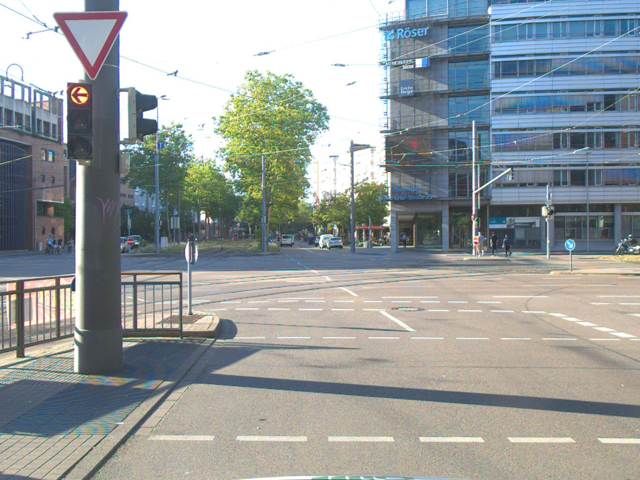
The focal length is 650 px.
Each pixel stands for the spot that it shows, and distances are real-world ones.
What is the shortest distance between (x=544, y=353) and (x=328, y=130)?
67.1 metres

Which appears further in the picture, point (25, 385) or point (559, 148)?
point (559, 148)

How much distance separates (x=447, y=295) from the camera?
56.7 feet

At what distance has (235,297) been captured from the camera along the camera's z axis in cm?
1752

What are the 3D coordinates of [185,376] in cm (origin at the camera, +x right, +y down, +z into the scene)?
(-149, 144, 721)

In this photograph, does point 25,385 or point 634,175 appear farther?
point 634,175

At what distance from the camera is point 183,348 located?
9006 mm

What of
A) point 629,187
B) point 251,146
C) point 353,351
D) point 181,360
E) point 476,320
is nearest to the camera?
point 181,360

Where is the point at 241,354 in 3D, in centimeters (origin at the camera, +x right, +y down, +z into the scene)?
(-105, 145, 860)

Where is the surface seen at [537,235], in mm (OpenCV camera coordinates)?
(20863, -393, 61583)

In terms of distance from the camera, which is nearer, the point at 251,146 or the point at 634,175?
the point at 634,175

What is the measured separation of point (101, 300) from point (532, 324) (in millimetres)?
7785

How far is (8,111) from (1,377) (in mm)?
80921

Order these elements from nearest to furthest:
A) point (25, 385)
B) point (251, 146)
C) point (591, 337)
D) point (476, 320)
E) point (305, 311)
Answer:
point (25, 385), point (591, 337), point (476, 320), point (305, 311), point (251, 146)

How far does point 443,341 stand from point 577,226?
55.4 meters

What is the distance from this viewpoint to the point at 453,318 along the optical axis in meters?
12.3

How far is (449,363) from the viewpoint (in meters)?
8.13

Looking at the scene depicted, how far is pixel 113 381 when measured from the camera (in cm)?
715

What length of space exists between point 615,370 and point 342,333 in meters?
4.27

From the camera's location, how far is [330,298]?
16582 millimetres

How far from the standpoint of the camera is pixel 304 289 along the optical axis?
1984 centimetres

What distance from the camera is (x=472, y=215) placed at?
58586 mm

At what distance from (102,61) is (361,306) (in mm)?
8904
